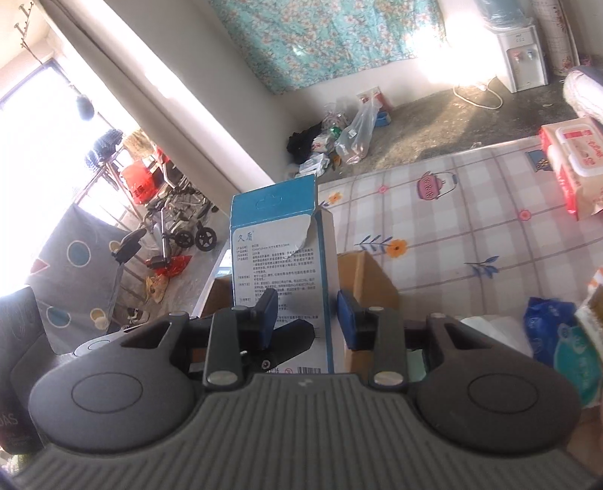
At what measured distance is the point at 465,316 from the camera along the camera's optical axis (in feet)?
0.99

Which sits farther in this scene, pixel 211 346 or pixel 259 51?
pixel 259 51

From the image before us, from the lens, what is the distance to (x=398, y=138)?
4.769 ft

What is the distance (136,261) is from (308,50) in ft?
7.75

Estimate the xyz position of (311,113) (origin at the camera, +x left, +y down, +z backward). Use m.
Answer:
(-0.032, -0.844, -1.890)

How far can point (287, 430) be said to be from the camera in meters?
0.04

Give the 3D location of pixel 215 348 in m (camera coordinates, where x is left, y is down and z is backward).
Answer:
(0.025, 0.031, -0.068)

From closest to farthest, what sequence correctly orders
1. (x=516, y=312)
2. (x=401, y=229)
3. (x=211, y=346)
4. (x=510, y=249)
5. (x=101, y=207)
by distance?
1. (x=211, y=346)
2. (x=516, y=312)
3. (x=510, y=249)
4. (x=401, y=229)
5. (x=101, y=207)

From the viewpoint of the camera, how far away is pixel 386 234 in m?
0.47

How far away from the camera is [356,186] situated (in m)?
0.60

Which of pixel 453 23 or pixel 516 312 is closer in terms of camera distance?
pixel 516 312

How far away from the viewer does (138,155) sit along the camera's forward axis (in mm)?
2382

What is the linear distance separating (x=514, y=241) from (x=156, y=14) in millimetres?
1930

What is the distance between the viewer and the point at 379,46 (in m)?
1.37

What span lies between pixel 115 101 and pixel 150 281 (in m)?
1.60

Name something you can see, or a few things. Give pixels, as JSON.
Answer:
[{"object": "blue packet", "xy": [547, 323]}]

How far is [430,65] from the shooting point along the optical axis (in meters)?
1.37

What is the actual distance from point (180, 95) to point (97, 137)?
3.947ft
